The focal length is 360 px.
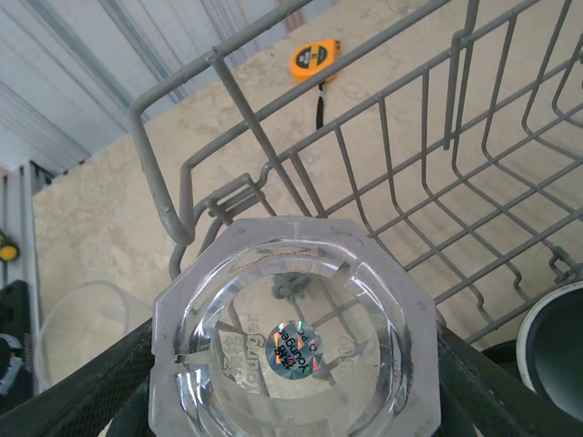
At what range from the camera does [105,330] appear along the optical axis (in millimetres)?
370

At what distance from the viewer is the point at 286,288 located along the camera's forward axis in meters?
0.087

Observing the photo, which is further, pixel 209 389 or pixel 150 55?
pixel 150 55

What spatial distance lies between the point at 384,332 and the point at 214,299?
0.128ft

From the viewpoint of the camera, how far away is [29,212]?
500 millimetres

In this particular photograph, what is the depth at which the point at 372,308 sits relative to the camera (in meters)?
0.081

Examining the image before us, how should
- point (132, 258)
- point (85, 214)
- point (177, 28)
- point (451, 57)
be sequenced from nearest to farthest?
point (451, 57) < point (132, 258) < point (85, 214) < point (177, 28)

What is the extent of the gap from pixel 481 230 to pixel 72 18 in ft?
1.746

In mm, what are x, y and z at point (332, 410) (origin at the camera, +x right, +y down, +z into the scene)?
(10, 43, 79)

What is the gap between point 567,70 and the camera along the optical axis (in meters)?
0.266

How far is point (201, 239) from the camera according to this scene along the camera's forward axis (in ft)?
1.274

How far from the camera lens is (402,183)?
1.149ft

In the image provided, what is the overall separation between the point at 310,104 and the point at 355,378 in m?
0.396

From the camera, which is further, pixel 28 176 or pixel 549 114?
pixel 28 176

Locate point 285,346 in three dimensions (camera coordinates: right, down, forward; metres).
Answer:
(-0.001, 0.031, 0.085)

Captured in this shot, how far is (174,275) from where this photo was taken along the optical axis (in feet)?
0.613

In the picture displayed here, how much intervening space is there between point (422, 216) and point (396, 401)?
0.277 meters
